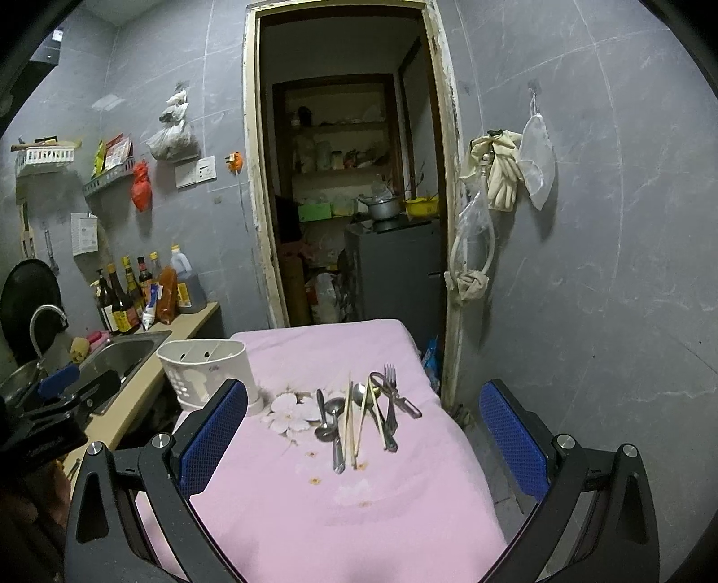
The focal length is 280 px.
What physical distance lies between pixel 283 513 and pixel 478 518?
9.24 inches

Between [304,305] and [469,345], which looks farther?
[304,305]

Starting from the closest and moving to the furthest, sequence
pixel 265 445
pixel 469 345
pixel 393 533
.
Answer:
pixel 393 533
pixel 265 445
pixel 469 345

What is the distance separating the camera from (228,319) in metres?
1.01

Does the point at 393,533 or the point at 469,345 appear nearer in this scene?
the point at 393,533

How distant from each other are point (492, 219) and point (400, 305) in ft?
2.45

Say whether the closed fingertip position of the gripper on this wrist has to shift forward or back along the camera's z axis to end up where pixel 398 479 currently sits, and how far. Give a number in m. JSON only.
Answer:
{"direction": "forward", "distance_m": 0.173}

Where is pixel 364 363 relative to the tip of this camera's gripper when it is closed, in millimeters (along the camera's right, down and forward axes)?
(6, 90, 438)

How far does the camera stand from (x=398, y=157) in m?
1.92

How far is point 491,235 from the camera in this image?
2.758 ft

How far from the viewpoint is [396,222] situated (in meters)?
1.45

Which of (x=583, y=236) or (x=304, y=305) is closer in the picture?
(x=583, y=236)

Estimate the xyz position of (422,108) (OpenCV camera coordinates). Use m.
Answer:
(0.389, -1.217, 1.390)

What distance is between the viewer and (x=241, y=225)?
885 millimetres

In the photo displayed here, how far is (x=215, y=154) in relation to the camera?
77.0 centimetres

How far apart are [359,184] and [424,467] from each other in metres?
2.17

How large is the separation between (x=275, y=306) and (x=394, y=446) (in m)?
0.79

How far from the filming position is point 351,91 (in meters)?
1.78

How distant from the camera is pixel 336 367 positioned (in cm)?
55.8

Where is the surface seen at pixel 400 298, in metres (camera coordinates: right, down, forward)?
(0.208, -0.024, 1.449)

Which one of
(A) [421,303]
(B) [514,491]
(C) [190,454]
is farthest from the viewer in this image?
(A) [421,303]

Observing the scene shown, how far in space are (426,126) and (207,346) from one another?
1.67m

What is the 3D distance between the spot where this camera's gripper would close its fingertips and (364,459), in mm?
277

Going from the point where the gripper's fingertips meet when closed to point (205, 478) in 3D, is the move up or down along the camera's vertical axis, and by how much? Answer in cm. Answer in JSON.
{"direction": "down", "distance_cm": 2.0}

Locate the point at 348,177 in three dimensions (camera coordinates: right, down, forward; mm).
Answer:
(-106, -1017, 2090)

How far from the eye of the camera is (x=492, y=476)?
87.1 cm

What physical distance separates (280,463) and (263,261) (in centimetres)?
75.8
